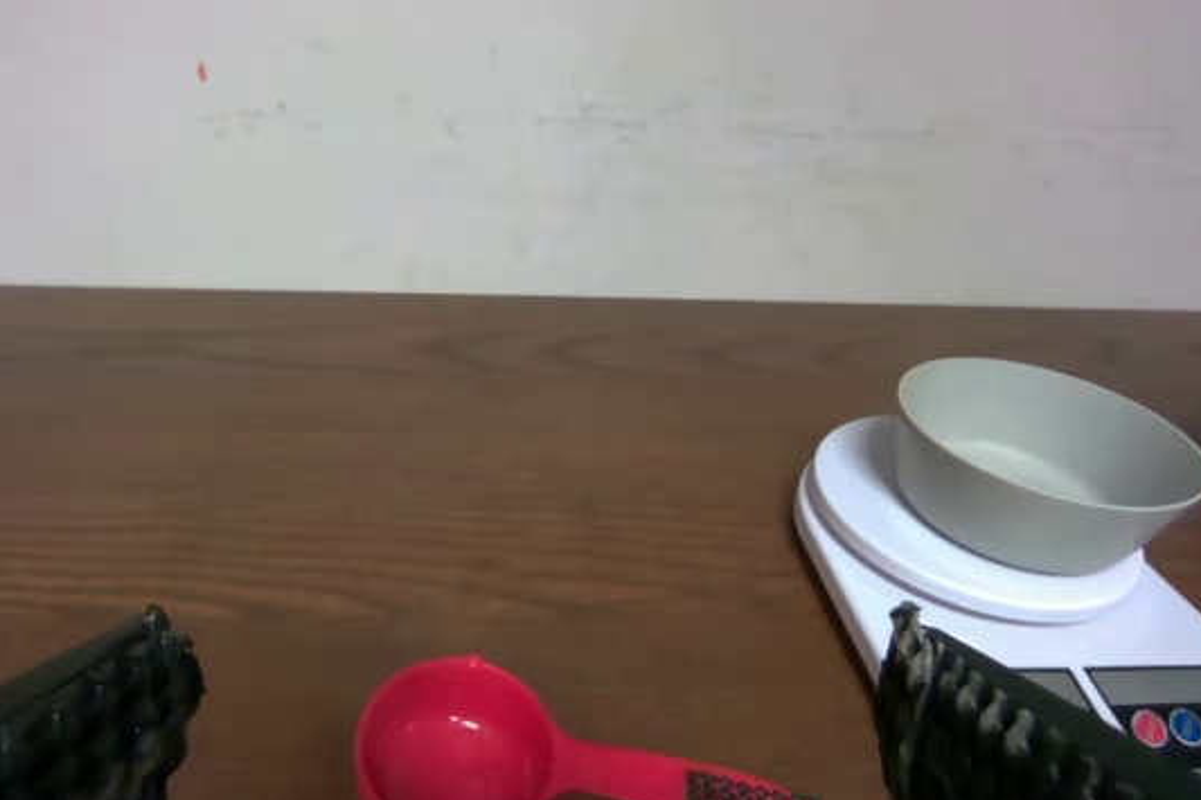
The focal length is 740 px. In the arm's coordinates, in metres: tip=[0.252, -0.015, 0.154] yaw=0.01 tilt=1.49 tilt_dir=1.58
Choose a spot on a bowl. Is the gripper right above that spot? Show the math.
Bowl: pixel (1048, 465)
Spot straight below the gripper: below the image
Offset right in the image ≈ 0.253 m
Offset up in the image ≈ 0.229 m
Image right, in the arm's axes = (cos(yaw), sin(yaw)) = (cos(0.01), sin(0.01)) = (1.000, 0.010)
Image up, in the arm's axes = (-sin(yaw), cos(yaw)) = (-0.010, 1.000)
Move = offset right · image right + offset up · image up = 0.253 · (1.000, 0.010) + 0.229 · (-0.010, 1.000) = (0.251, 0.232) m
Target = tip + move = (0.252, -0.015) + (0.251, 0.232) = (0.503, 0.217) m
Distance to move = √(0.251² + 0.232²) = 0.342 m
Lined up (within 0.02 m)? 0.342 ≥ 0.02, so no
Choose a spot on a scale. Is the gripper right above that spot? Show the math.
Scale: pixel (877, 523)
Spot straight below the gripper: below the image
Offset right in the image ≈ 0.153 m
Offset up in the image ≈ 0.187 m
Image right, in the arm's axes = (cos(yaw), sin(yaw)) = (cos(0.01), sin(0.01)) = (1.000, 0.010)
Image up, in the arm's axes = (-sin(yaw), cos(yaw)) = (-0.010, 1.000)
Move = offset right · image right + offset up · image up = 0.153 · (1.000, 0.010) + 0.187 · (-0.010, 1.000) = (0.151, 0.189) m
Target = tip + move = (0.252, -0.015) + (0.151, 0.189) = (0.403, 0.174) m
Distance to move = √(0.151² + 0.189²) = 0.242 m
Lined up (within 0.02 m)? 0.242 ≥ 0.02, so no
